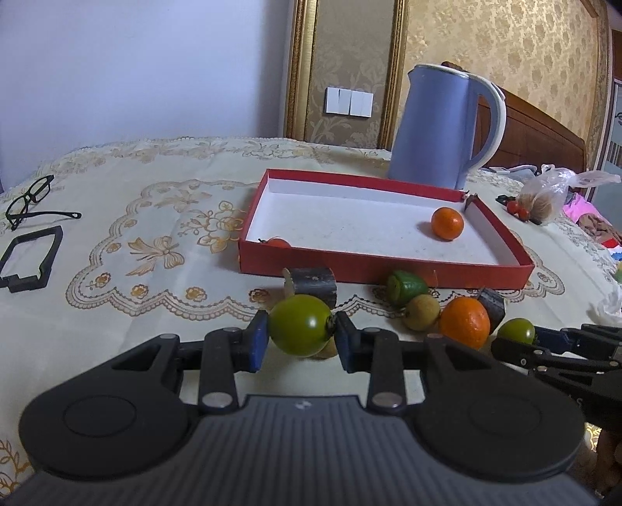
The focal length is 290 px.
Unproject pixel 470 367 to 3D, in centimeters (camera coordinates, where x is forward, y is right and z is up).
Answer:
(7.6, 5.4, -3.9)

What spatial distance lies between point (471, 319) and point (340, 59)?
2.997 feet

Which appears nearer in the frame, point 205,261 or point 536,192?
point 205,261

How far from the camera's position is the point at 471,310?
182mm

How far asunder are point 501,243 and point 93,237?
0.504 metres

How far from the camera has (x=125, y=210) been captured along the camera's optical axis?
32.8 cm

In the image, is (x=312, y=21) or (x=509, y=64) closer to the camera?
(x=312, y=21)

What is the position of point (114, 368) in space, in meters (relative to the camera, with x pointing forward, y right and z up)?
(0.067, -0.056, -0.036)

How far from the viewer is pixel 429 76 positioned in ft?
1.271

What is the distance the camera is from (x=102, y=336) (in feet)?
0.557

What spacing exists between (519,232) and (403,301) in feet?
1.121

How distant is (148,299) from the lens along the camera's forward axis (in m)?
0.209

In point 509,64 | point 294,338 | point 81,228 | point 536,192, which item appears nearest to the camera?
point 294,338

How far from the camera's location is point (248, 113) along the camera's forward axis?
2.993 feet

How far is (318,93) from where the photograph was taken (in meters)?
0.851

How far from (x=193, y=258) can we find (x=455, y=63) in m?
1.283

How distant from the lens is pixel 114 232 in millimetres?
283

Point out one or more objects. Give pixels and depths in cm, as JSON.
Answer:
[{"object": "green tomato", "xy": [301, 325], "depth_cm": 13.2}, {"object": "small red tomato", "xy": [278, 242], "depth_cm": 25.3}, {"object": "orange", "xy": [447, 223], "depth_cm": 32.1}, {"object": "blue kettle", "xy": [439, 125], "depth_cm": 40.8}, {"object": "red tray", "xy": [389, 267], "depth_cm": 24.0}]
